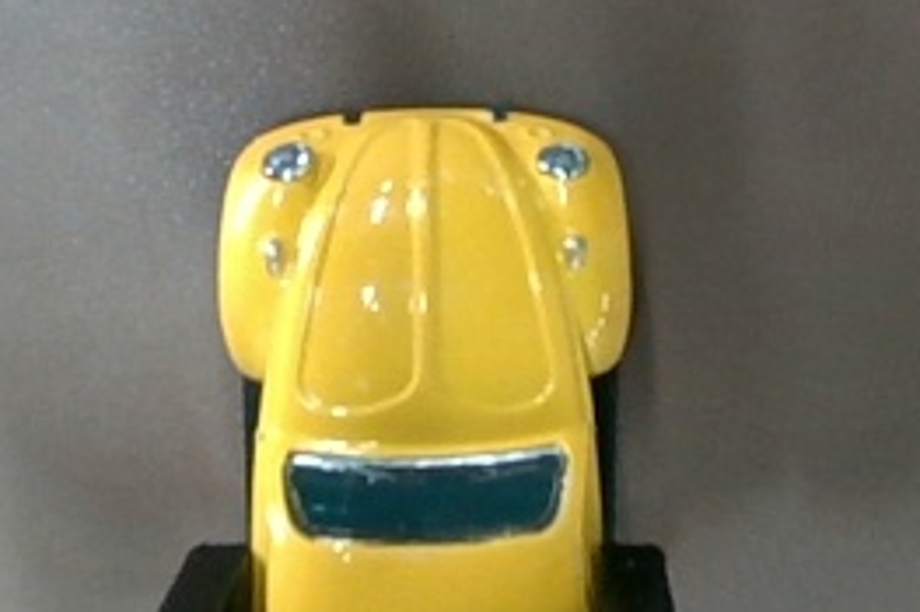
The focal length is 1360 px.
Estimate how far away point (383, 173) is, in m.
0.148
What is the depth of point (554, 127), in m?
0.160
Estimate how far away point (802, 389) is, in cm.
17.5
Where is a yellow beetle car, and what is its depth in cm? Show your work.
Position in the image: (421, 264)
Opposite edges: (253, 519), (603, 519)
Apparent size = 603 − 253 = 350 px
Real size ≈ 3.7 cm
Distance = focal length × real size ÷ apparent size = 1360 × 3.7 ÷ 350 = 14.4 cm
